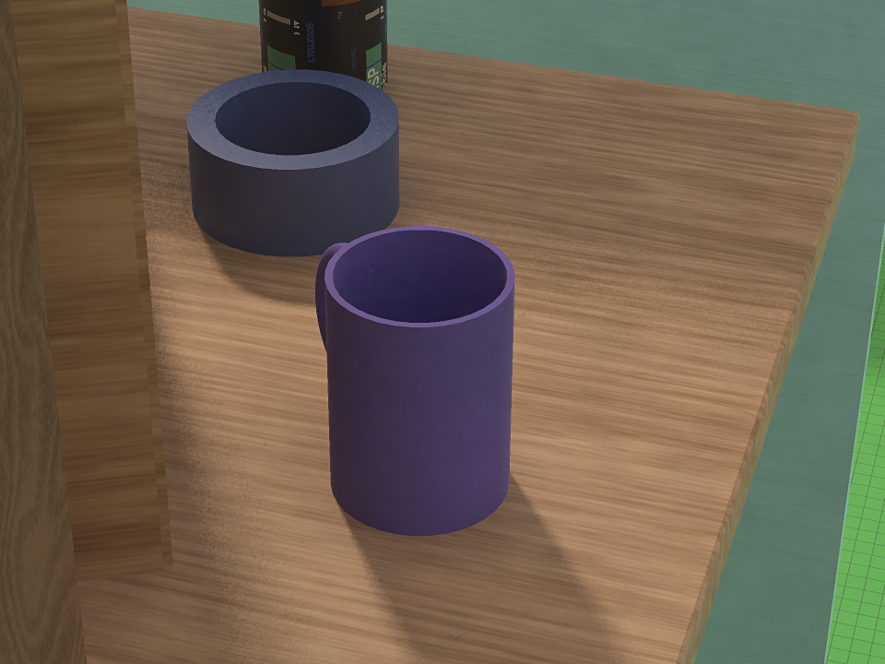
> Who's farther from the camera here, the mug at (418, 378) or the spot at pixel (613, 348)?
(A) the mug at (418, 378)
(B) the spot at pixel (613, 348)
B
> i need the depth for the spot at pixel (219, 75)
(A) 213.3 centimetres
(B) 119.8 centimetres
B
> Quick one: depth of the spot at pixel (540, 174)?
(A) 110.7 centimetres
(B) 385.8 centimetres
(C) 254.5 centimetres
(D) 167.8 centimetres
A
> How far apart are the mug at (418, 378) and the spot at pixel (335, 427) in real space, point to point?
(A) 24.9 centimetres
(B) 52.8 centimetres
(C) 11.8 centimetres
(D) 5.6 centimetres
D
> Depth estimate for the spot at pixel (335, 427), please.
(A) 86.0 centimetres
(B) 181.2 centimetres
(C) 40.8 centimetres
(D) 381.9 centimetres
A
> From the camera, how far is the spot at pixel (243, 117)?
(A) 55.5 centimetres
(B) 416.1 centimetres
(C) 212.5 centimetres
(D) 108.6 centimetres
D
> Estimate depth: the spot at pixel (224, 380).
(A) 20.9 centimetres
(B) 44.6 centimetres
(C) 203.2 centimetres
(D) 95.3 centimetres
D
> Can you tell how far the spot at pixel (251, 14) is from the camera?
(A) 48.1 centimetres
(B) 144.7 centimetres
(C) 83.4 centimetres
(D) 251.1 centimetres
B
